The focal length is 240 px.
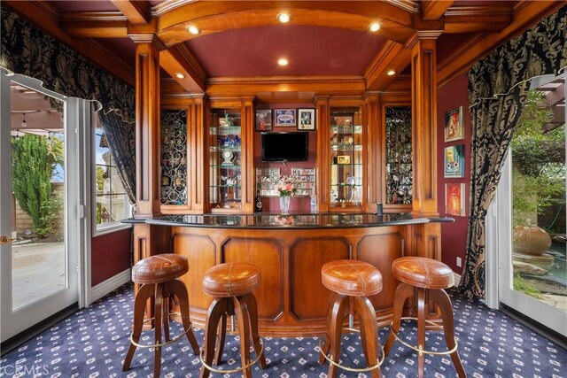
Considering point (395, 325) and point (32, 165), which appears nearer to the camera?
point (395, 325)

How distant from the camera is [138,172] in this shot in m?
2.34

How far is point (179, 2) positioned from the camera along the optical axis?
6.93 ft

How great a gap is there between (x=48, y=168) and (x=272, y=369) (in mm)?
2954

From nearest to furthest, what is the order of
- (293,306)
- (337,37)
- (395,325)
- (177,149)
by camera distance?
(395,325)
(293,306)
(337,37)
(177,149)

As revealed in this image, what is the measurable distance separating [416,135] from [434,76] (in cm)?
57

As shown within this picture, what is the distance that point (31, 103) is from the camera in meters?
2.36

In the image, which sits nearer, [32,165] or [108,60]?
[32,165]

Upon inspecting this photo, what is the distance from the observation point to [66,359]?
1881 millimetres

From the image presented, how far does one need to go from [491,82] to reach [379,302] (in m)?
2.53

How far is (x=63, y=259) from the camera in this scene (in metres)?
2.69

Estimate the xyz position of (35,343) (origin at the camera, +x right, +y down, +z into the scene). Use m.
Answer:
(-2.13, 1.32, 2.08)

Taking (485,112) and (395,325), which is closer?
(395,325)

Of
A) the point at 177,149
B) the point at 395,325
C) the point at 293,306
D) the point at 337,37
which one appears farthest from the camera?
the point at 177,149

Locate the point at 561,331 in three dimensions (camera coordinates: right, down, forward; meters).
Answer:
(2.39, 1.23, 2.09)

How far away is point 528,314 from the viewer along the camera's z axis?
93.4 inches

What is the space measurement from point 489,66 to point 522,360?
2718 mm

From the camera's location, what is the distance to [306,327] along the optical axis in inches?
84.3

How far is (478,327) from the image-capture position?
2.27m

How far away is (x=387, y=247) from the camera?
228cm

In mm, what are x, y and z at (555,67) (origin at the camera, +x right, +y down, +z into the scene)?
(2190, -976, 1949)

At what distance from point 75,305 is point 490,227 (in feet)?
15.3

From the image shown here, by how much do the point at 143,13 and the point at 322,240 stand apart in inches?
100
